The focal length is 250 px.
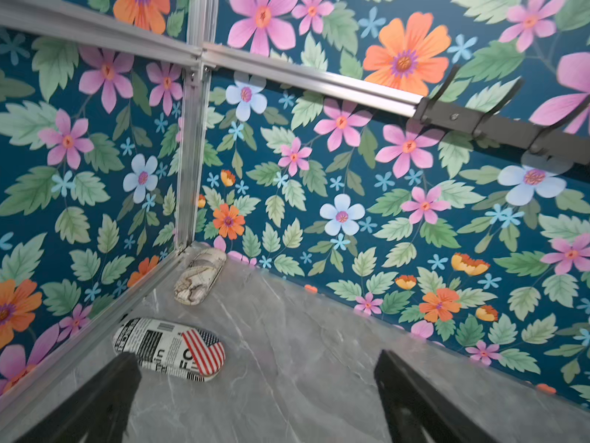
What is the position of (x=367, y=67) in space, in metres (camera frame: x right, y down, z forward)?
(0.113, -0.232, 0.421)

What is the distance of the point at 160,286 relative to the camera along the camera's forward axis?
0.477 m

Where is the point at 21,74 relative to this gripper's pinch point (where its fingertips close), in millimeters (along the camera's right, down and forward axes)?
(-273, -196, 128)

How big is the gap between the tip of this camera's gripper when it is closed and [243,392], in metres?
0.337

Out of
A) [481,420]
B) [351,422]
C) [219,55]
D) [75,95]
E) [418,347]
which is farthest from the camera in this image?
[418,347]

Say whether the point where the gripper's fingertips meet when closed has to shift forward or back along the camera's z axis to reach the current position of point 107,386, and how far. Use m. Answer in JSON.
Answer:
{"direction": "back", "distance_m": 0.029}

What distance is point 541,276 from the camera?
0.525 meters

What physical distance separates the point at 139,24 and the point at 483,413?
2.709 feet

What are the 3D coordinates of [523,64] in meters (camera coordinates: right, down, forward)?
(0.313, -0.204, 0.395)

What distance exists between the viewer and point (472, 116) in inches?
15.61

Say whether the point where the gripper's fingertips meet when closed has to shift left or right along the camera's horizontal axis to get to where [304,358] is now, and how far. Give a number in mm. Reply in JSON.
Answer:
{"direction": "right", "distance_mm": 28}

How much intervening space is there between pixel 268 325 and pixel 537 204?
0.503 meters

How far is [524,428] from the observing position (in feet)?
1.623

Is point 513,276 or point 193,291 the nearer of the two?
point 193,291

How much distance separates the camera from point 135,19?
0.325m

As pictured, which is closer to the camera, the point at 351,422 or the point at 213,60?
the point at 351,422

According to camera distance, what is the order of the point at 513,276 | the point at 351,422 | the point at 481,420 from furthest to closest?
the point at 513,276 > the point at 481,420 > the point at 351,422

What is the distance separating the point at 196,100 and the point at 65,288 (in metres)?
0.378

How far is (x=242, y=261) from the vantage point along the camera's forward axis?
62.3 centimetres

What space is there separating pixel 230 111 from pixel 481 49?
40.7 cm

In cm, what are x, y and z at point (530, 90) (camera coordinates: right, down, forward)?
(33.0, -17.3, 40.4)

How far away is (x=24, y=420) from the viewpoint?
0.257 meters

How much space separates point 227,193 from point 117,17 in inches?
13.13

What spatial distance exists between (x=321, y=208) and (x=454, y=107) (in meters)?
0.258

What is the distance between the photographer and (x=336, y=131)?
0.468m

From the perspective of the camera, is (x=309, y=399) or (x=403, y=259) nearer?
(x=309, y=399)

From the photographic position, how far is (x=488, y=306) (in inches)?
22.03
